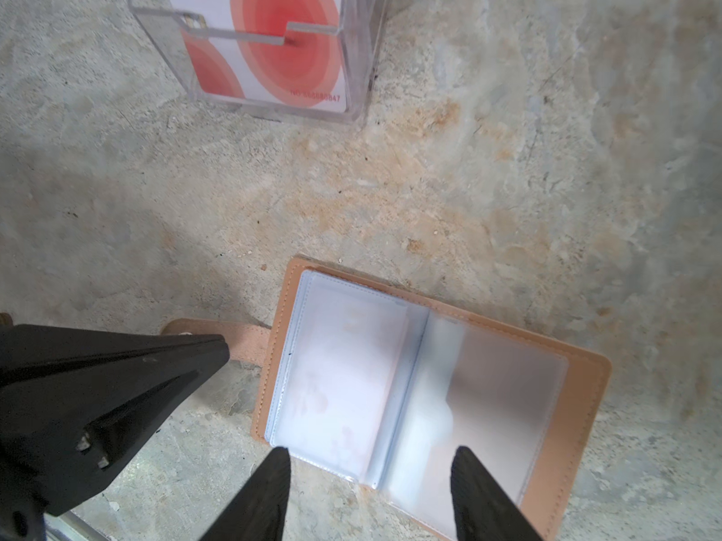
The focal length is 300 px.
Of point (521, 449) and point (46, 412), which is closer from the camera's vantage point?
point (46, 412)

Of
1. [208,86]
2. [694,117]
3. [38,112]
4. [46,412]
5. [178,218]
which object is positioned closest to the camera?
[46,412]

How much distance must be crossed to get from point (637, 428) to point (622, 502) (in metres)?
0.035

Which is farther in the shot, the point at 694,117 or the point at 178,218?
the point at 178,218

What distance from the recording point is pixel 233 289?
187mm

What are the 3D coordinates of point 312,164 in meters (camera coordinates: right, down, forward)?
(-0.027, -0.055, 0.176)

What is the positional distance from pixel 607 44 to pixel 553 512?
20.0 centimetres

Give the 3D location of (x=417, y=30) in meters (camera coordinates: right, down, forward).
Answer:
(0.029, -0.115, 0.163)

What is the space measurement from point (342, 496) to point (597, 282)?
0.172 m

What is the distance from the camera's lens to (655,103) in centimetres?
13.8

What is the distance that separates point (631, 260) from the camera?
0.458 ft

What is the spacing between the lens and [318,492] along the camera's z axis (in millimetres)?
173

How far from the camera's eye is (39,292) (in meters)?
0.223

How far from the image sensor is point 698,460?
0.132 metres

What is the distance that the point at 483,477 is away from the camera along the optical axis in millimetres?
75

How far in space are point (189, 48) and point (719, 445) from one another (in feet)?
0.999

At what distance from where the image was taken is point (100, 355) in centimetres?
13.7
